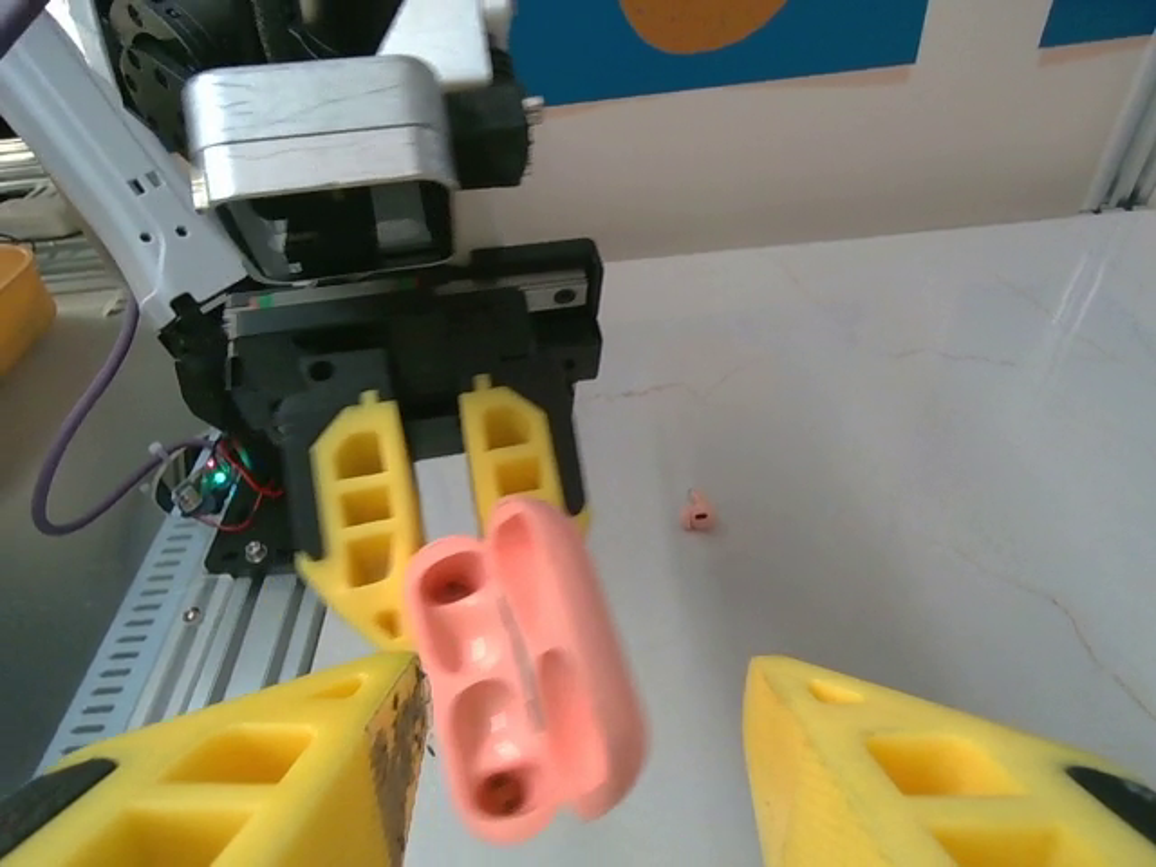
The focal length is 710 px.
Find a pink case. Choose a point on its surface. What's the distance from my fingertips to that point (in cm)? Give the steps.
Where the fingertips would meet: at (584, 687), depth ~ 9.4 cm
Pink case: at (539, 727), depth ~ 13.4 cm
Forward = object depth - fingertip depth = 13.4 - 9.4 = 4.0 cm
Right of the fingertips ~ -0.8 cm
Down from the fingertips ~ 2.2 cm
Distance = sqrt(forward**2 + right**2 + down**2) = sqrt(4.0**2 + (-0.8)**2 + 2.2**2) = 4.6 cm
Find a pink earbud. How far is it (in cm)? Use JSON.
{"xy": [696, 513], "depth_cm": 43.5}
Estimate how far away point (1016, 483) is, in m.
0.44
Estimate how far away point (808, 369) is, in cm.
53.9
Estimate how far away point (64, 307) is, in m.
0.73
